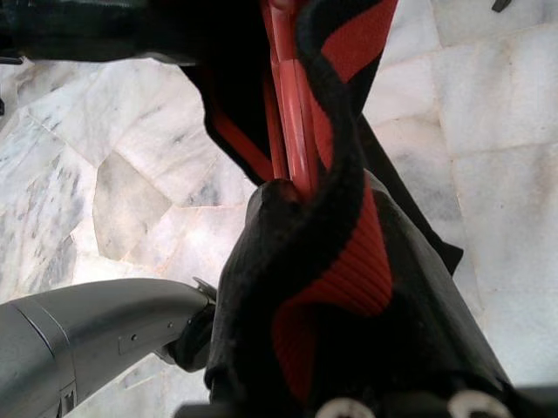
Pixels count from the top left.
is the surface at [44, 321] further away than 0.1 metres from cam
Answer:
Yes.
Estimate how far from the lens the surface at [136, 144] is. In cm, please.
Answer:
112.9 centimetres.
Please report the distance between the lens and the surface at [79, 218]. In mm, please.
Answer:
1132 millimetres.
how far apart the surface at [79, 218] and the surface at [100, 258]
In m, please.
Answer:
0.186 metres.
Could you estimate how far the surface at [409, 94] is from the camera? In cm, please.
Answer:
83.5 centimetres.
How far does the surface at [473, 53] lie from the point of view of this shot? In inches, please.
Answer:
31.9 inches.
